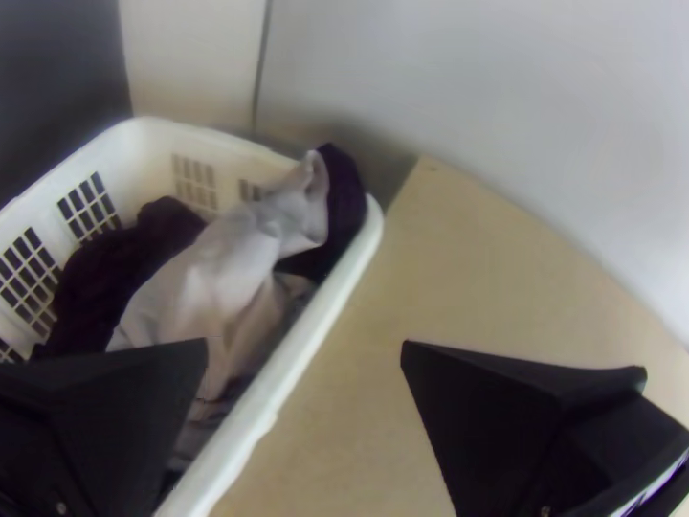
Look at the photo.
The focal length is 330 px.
what depth is the surface at (195, 123) at
Measure in inches.

30.7 in

Estimate depth: the surface at (325, 376). Measure in inches.

8.9 in

Camera-to-surface at (544, 319) range in inches?

12.1 in

Roughly how far is the surface at (195, 123) from the surface at (439, 56) in the actual scene in inches?

25.9 in

Say which is more distant from the camera: the surface at (523, 254) or the surface at (439, 56).

the surface at (439, 56)

How do the surface at (189, 504) and the surface at (239, 146) compare, which is closer to the camera?

the surface at (189, 504)

distance the surface at (523, 254) and the surface at (189, 504)
Measure in inches.

16.1 in

